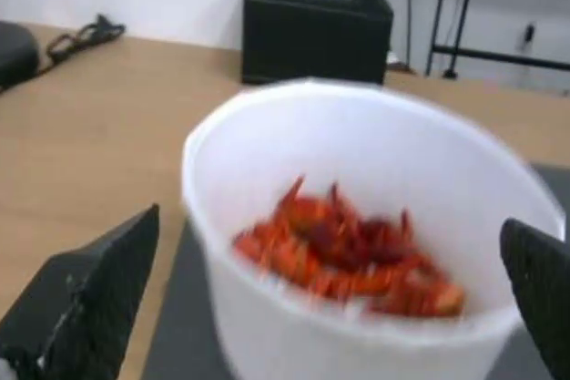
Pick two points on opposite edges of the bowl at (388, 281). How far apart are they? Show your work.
True span ≈ 18.3 cm
Edges: (183, 182), (507, 339)
Span in the image = √((507 - 183)² + (339 - 182)²) = 360 px
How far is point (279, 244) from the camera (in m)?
0.347
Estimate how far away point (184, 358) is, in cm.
30.5
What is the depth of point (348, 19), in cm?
59.7
